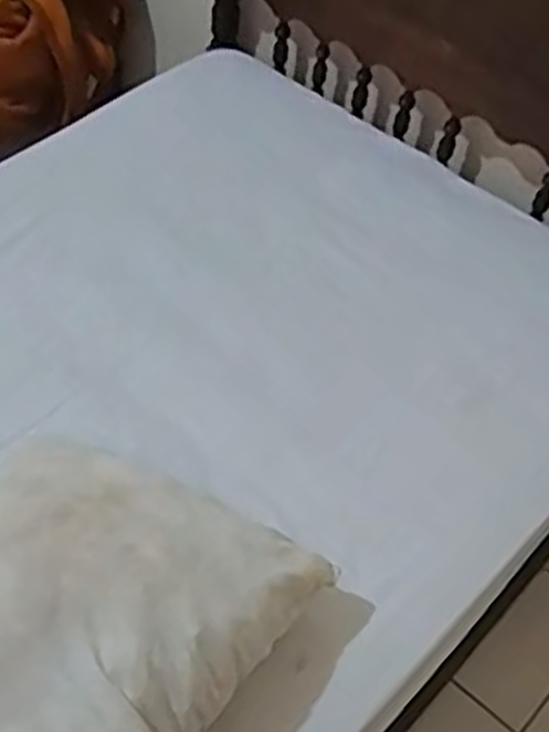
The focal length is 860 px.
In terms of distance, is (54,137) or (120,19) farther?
(120,19)

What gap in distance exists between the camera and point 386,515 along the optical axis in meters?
1.063

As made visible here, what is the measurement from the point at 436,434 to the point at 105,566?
515 millimetres

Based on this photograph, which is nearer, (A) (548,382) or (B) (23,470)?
(B) (23,470)

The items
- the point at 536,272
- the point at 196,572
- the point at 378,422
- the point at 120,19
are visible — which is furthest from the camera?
the point at 120,19

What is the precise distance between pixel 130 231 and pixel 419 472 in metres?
0.591

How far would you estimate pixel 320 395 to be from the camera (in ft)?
3.887

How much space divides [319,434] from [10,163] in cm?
70.6

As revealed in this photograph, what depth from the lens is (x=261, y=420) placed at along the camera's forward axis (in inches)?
45.43

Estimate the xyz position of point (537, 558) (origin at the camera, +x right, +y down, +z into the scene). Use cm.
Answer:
(35.0, 25.9, 114.9)

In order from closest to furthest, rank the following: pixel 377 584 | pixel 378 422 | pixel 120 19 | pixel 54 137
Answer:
pixel 377 584 → pixel 378 422 → pixel 54 137 → pixel 120 19

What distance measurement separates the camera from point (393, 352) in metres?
1.219

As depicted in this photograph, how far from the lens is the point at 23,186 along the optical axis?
1387 mm

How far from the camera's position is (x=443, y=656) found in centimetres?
100.6

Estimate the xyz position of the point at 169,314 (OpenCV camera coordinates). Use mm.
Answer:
(-155, -74, 1263)

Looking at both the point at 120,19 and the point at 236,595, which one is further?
the point at 120,19

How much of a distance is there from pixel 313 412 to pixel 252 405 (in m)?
0.084

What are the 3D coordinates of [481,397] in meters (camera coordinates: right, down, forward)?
(0.277, 0.044, 1.172)

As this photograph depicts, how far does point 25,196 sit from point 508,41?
0.784 meters

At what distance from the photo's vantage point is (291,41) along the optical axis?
5.417 ft

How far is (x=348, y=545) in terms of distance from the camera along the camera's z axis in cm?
104.4

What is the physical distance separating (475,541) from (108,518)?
45.8 centimetres

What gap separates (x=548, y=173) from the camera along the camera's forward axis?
1.409m
